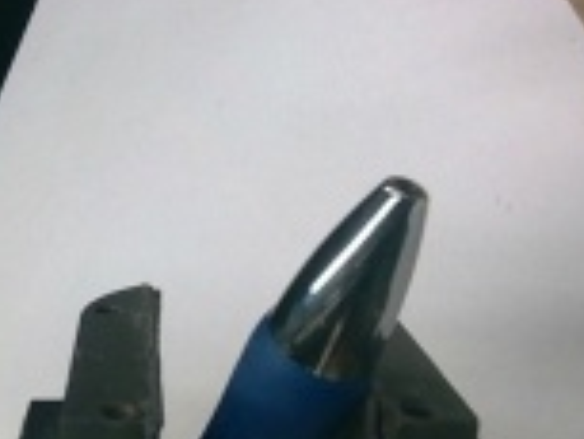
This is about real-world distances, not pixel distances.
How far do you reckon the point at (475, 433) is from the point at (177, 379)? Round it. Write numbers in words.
eight inches
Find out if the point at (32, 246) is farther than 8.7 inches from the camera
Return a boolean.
true
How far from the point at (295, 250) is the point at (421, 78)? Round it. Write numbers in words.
two inches
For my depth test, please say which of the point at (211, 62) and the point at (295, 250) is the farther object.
the point at (211, 62)
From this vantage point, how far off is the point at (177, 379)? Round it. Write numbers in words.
ten inches
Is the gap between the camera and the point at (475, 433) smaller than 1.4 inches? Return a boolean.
false
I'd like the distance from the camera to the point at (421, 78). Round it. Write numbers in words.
ten inches
